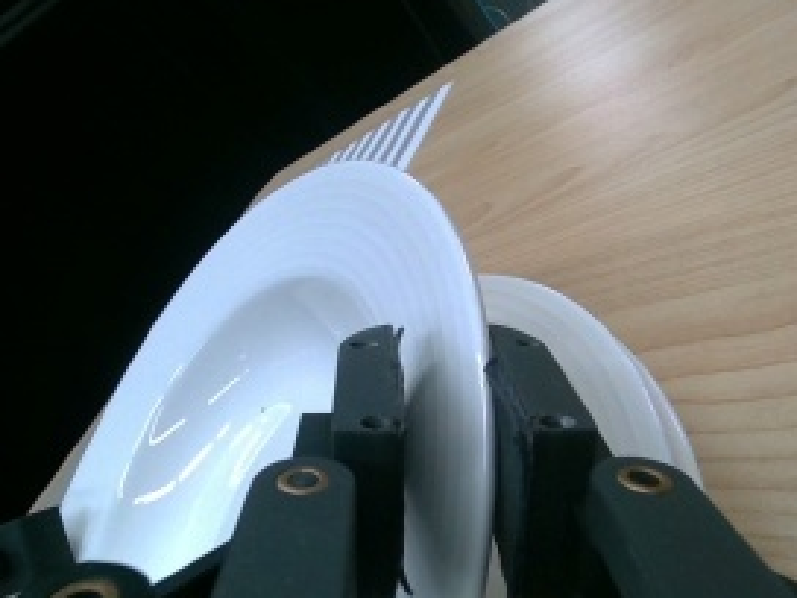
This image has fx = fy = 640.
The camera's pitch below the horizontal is 26°.
